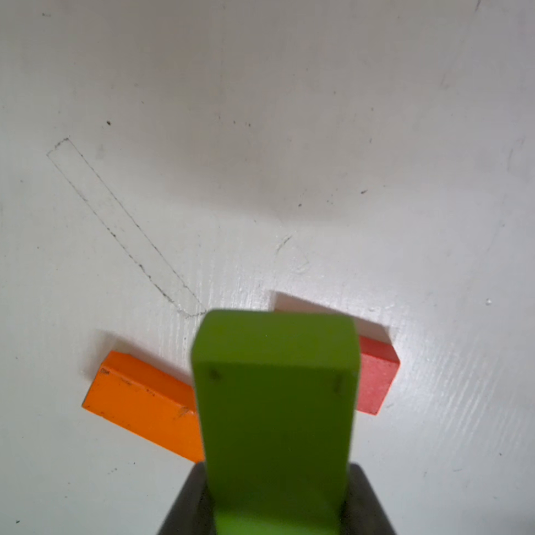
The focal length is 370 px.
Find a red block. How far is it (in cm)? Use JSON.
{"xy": [380, 362], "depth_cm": 16.1}
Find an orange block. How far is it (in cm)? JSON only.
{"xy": [142, 398], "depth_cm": 17.5}
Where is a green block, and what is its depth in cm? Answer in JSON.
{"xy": [274, 364], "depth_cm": 6.5}
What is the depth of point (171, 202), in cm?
15.5
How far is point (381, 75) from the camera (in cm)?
13.5
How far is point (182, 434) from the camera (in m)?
0.182
